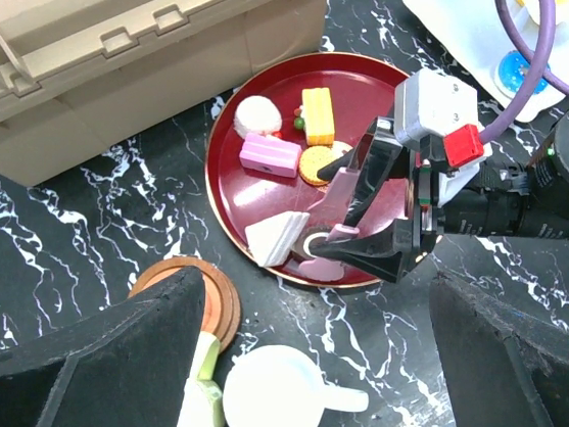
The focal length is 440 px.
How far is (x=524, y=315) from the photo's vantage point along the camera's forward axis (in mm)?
96

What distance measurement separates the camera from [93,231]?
0.531 m

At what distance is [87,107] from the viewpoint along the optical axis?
18.59 inches

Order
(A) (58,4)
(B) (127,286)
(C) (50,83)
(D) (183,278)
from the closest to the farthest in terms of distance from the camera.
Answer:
(D) (183,278) → (A) (58,4) → (C) (50,83) → (B) (127,286)

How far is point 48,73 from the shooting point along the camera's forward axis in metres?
0.382

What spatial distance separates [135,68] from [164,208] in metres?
0.160

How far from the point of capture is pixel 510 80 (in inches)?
21.26

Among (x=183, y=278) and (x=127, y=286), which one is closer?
(x=183, y=278)

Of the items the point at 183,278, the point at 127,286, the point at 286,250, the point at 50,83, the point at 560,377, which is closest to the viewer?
the point at 560,377

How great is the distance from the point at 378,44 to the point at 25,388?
61.4 cm

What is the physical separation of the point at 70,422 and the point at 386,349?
0.437 m

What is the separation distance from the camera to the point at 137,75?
466mm

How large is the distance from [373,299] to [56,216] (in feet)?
1.251

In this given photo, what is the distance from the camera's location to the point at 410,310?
18.94 inches

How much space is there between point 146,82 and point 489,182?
36.4 cm

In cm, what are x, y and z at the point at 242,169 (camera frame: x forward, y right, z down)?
(54.2, -4.9, -5.3)

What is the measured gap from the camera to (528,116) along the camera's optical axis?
0.525 metres

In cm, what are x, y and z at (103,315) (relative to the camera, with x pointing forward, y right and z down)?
(10.2, -4.0, 2.3)

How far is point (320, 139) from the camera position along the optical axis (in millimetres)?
528

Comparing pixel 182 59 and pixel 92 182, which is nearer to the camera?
pixel 182 59

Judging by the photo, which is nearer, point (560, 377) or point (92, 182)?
point (560, 377)

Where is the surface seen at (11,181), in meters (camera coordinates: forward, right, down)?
(0.557, -0.326, -0.038)

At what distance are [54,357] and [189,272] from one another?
6.5 centimetres
